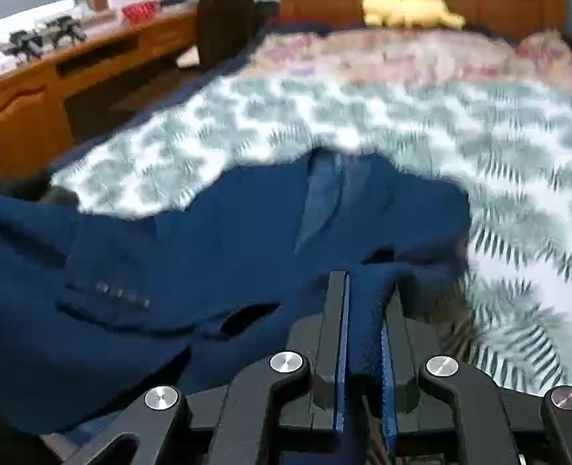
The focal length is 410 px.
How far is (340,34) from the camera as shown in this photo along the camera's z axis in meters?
1.598

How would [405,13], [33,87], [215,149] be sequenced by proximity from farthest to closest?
[405,13] > [33,87] > [215,149]

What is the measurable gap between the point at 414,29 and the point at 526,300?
1495mm

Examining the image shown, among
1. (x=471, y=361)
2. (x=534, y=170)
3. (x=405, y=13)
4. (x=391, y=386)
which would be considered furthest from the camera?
(x=405, y=13)

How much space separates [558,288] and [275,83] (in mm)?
1071

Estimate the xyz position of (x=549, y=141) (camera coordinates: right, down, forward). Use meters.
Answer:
(0.486, -0.161, 0.627)

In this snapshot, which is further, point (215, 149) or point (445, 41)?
point (445, 41)

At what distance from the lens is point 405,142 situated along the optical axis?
2.518 feet

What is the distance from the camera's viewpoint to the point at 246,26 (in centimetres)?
171.5

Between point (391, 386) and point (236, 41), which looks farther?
point (236, 41)

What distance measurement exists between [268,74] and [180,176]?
75.5 centimetres

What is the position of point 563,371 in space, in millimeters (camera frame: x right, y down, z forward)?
(257, 146, 309)

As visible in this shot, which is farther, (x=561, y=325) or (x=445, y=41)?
(x=445, y=41)

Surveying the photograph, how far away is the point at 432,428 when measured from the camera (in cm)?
6.7

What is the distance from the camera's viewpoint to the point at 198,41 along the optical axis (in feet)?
4.836

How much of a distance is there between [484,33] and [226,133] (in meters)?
1.233

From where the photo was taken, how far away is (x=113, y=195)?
0.757 meters

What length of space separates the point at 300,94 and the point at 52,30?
4.323ft

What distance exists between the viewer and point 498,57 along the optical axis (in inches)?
49.10

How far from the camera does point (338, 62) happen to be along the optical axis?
1.429m

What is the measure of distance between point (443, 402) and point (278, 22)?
6.697ft

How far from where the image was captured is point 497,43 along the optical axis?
1.346 metres

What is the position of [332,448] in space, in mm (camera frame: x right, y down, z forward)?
(7, 43, 72)
